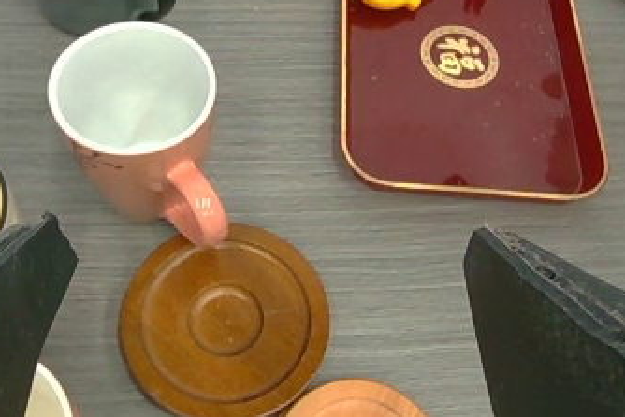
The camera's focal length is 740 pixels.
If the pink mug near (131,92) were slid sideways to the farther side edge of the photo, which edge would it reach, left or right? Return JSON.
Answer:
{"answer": "right"}
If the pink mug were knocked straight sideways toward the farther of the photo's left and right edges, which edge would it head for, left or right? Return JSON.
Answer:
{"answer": "right"}
